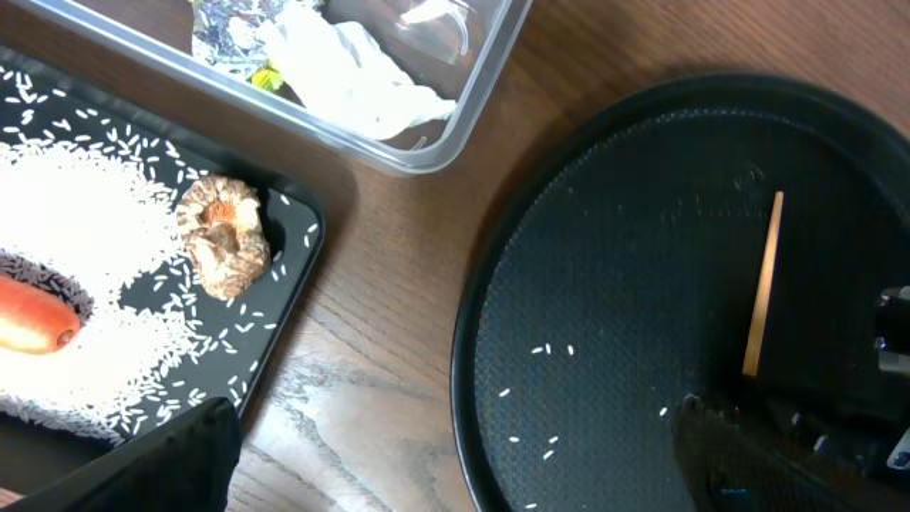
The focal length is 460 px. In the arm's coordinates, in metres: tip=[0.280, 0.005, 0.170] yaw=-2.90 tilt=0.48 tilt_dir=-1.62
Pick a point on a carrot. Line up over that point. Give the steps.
Carrot: pixel (39, 322)
Going straight down, the gripper lands at: (412, 315)
Offset right in the image ≈ -0.186 m
Offset up in the image ≈ 0.001 m
Image right, in the arm's axes = (cos(yaw), sin(yaw)) = (cos(-2.90), sin(-2.90)) = (-0.971, -0.239)
Image up, in the arm's axes = (-sin(yaw), cos(yaw)) = (0.239, -0.971)
Move = offset right × image right + offset up × image up = -0.186 × (-0.971, -0.239) + 0.001 × (0.239, -0.971) = (0.181, 0.043) m
New position = tip + move = (0.280, 0.005) + (0.181, 0.043) = (0.461, 0.048) m
Distance to move = √(0.181² + 0.043²) = 0.186 m
Already lined up (within 0.02 m)? 0.186 ≥ 0.02, so no
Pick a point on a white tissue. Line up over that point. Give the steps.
White tissue: pixel (359, 93)
Going straight down, the gripper lands at: (412, 315)
Offset right in the image ≈ -0.031 m
Offset up in the image ≈ 0.122 m
Image right, in the arm's axes = (cos(yaw), sin(yaw)) = (cos(-2.90), sin(-2.90)) = (-0.971, -0.239)
Image up, in the arm's axes = (-sin(yaw), cos(yaw)) = (0.239, -0.971)
Move = offset right × image right + offset up × image up = -0.031 × (-0.971, -0.239) + 0.122 × (0.239, -0.971) = (0.059, -0.111) m
New position = tip + move = (0.280, 0.005) + (0.059, -0.111) = (0.339, -0.106) m
Distance to move = √(0.059² + (-0.111)²) = 0.126 m
Already lined up (within 0.02 m)? 0.126 ≥ 0.02, so no
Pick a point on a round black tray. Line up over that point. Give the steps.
Round black tray: pixel (605, 315)
Going straight down, the gripper lands at: (412, 315)
Offset right in the image ≈ 0.117 m
Offset up in the image ≈ 0.000 m
Image right, in the arm's axes = (cos(yaw), sin(yaw)) = (cos(-2.90), sin(-2.90)) = (-0.971, -0.239)
Image up, in the arm's axes = (-sin(yaw), cos(yaw)) = (0.239, -0.971)
Move = offset right × image right + offset up × image up = 0.117 × (-0.971, -0.239) + 0.000 × (0.239, -0.971) = (-0.114, -0.028) m
New position = tip + move = (0.280, 0.005) + (-0.114, -0.028) = (0.166, -0.023) m
Distance to move = √((-0.114)² + (-0.028)²) = 0.117 m
Already lined up (within 0.02 m)? 0.117 ≥ 0.02, so no
